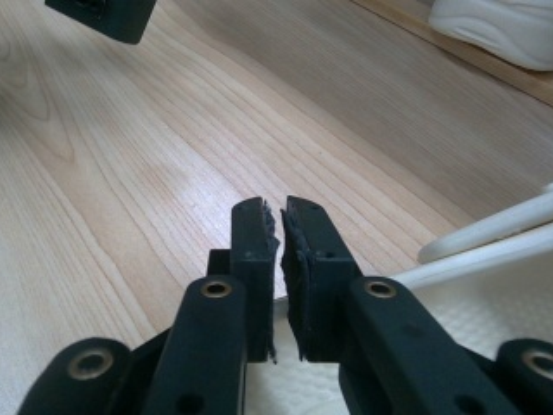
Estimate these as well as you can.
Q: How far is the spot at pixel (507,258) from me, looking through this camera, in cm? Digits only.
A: 9.6
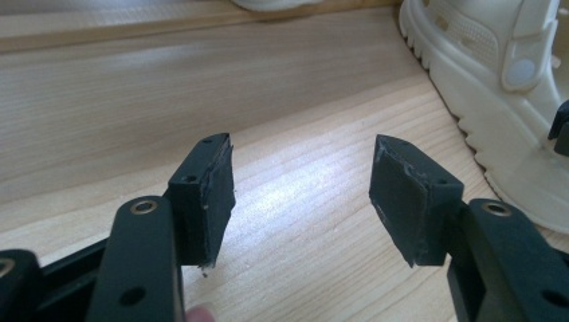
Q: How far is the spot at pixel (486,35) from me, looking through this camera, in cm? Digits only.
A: 21.0
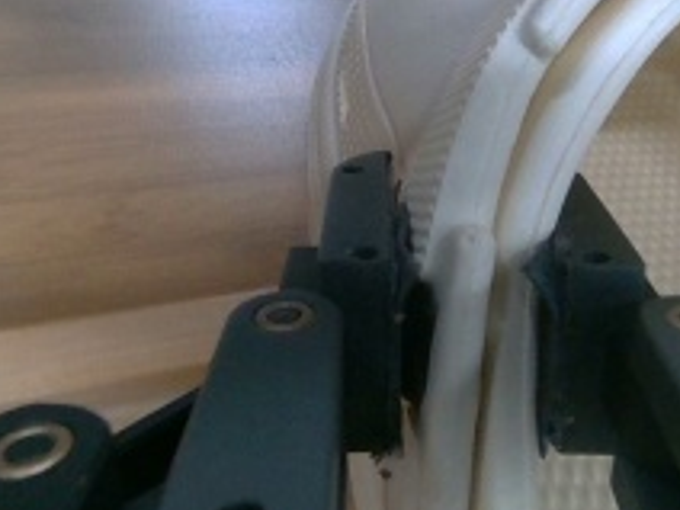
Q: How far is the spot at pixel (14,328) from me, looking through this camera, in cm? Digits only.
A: 18.3
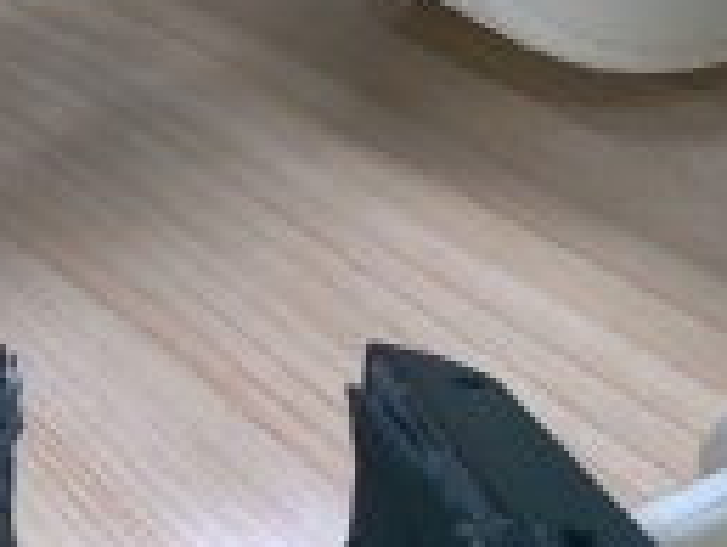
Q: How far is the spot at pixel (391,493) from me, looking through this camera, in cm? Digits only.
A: 9.4
